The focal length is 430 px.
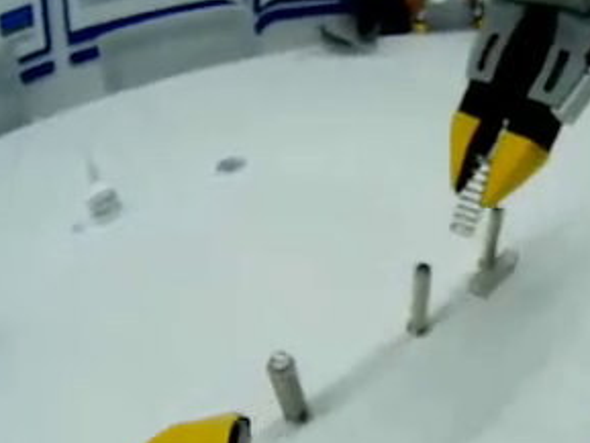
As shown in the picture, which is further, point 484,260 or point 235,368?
point 484,260

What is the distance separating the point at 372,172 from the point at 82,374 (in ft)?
1.24

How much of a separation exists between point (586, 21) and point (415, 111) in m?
0.51

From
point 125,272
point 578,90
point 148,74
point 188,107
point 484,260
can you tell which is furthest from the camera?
point 148,74

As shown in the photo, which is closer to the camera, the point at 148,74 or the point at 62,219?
the point at 62,219

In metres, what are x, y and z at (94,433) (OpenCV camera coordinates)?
(-0.146, 0.137, 0.248)

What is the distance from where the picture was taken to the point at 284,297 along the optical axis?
34.3 centimetres

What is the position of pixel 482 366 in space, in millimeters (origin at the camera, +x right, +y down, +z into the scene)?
(122, 100, 261)

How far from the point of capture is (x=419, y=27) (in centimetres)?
140.3

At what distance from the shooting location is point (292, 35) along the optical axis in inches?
94.20

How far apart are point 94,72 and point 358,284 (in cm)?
201.7

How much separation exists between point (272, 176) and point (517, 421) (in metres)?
0.38

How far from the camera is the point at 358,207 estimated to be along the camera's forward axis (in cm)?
44.3

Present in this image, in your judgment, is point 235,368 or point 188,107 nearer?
point 235,368

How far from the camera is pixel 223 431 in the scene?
9.9 cm

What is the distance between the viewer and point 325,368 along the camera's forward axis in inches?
11.01

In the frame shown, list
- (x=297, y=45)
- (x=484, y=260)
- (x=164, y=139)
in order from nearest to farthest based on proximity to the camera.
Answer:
(x=484, y=260), (x=164, y=139), (x=297, y=45)

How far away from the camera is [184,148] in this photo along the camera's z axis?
617 millimetres

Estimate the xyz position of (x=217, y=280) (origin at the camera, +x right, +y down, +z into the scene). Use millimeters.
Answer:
(-68, 50, 368)

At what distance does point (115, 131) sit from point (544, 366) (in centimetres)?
72.7

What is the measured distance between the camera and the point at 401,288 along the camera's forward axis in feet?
1.10

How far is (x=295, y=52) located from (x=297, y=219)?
848 millimetres

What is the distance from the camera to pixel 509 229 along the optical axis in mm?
385
